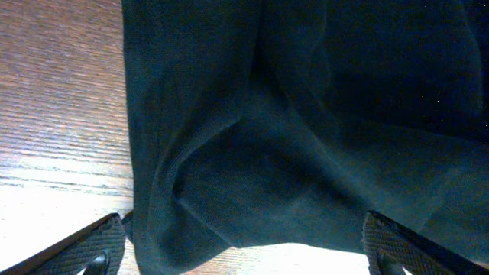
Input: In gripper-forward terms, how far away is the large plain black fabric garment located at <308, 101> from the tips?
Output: about 61 millimeters
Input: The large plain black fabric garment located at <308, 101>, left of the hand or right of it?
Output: right
